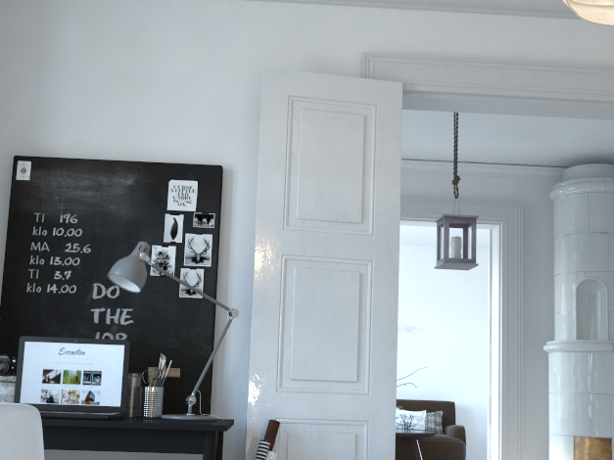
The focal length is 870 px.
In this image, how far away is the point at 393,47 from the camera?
423 cm

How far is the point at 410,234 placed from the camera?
1048cm

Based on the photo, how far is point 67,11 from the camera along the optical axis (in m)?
4.19

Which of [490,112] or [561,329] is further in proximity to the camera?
[561,329]

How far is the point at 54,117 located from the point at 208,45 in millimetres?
799

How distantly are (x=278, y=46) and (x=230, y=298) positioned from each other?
48.5 inches

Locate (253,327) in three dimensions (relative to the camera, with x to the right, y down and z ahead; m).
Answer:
(-0.23, 0.43, 3.78)

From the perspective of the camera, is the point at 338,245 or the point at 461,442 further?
the point at 461,442

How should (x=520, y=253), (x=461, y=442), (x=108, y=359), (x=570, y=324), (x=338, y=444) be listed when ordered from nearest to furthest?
(x=108, y=359), (x=338, y=444), (x=570, y=324), (x=520, y=253), (x=461, y=442)

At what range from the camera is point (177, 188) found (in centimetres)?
400

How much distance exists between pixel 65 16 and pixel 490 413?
476cm

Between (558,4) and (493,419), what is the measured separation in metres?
3.90

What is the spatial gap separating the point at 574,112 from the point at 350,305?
154 cm

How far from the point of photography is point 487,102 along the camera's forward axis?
167 inches

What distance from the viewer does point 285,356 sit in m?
3.79

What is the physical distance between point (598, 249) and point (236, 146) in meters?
3.64

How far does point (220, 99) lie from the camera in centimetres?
415

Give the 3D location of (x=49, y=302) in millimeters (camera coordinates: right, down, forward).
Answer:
(-1148, 326, 3879)

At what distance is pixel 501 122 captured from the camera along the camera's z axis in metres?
6.14

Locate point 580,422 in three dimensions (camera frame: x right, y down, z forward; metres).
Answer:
(2.03, 1.43, 6.39)

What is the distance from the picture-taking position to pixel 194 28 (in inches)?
165

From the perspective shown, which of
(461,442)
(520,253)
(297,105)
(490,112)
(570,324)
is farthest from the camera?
(461,442)

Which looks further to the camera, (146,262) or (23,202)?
(23,202)
